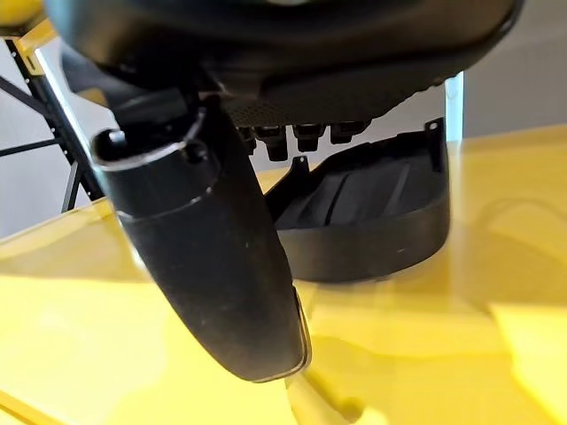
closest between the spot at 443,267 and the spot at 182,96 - the spot at 182,96
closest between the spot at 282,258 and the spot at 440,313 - the spot at 282,258
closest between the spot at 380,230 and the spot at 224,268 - the spot at 224,268
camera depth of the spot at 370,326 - 0.132 m
